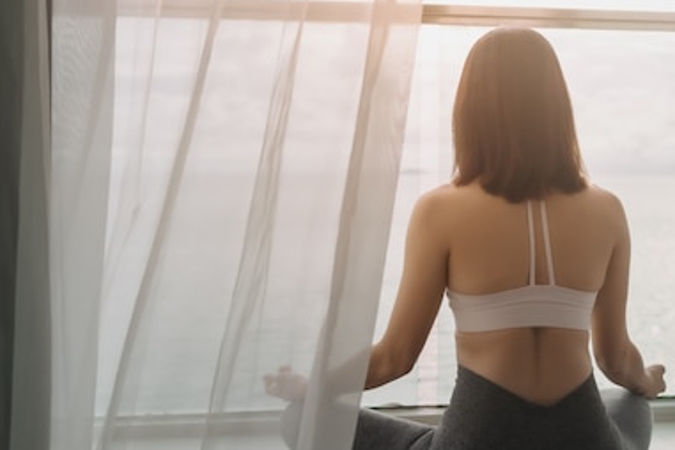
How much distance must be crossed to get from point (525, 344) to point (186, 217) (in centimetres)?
72

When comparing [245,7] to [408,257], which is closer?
[245,7]

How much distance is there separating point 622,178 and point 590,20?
18.2 inches

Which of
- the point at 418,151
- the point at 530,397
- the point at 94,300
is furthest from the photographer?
the point at 418,151

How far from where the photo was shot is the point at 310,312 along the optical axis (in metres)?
1.75

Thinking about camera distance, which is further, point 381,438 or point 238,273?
point 381,438

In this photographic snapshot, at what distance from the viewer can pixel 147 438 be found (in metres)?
1.75

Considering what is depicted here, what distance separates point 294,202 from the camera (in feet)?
5.69

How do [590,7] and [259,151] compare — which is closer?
[259,151]

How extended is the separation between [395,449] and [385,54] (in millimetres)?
856

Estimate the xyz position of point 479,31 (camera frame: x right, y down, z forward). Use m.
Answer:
(0.39, -0.53, 2.91)

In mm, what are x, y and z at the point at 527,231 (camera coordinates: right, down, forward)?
(362, 12, 2039)

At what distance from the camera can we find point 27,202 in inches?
67.3

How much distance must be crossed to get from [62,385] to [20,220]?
0.89ft

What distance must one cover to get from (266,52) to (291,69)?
0.05 m

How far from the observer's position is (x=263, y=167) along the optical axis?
1.73m

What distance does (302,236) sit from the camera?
174 cm

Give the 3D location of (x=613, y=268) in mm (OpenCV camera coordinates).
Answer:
(566, 89, 2188)

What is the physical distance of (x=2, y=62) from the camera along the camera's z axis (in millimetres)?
1700

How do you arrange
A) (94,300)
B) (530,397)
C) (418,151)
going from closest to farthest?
(94,300)
(530,397)
(418,151)

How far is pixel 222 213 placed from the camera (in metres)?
1.73

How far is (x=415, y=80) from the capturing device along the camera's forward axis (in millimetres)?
2859

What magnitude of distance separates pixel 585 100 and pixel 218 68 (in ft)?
5.21
